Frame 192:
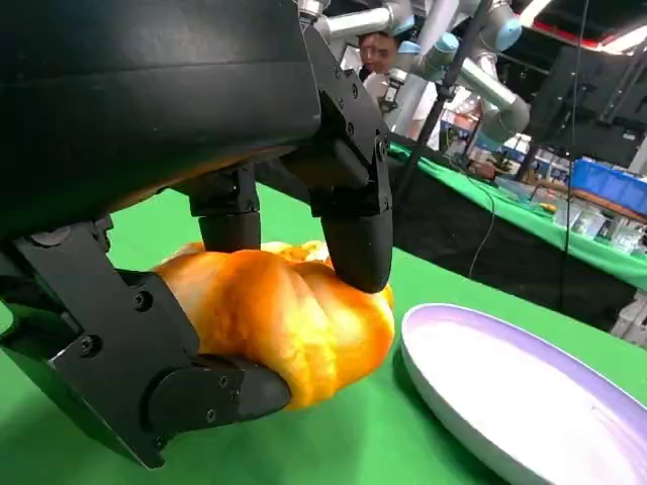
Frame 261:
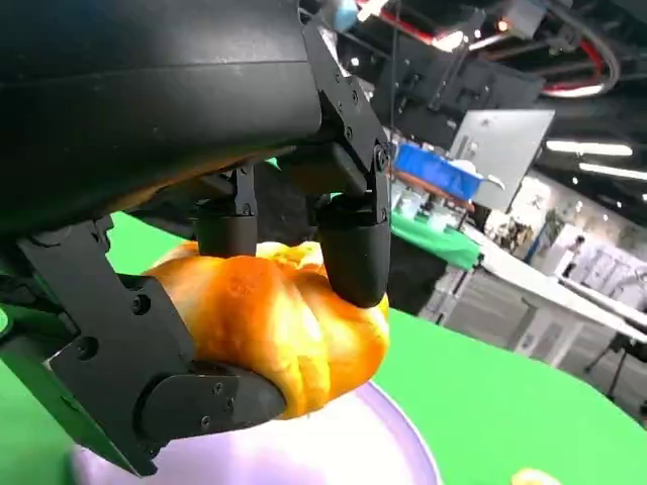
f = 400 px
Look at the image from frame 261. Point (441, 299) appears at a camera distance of 1.0m.
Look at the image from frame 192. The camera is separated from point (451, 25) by 1.5m.
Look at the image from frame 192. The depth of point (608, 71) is 2.0m.
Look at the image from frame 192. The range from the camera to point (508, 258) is 0.9m.
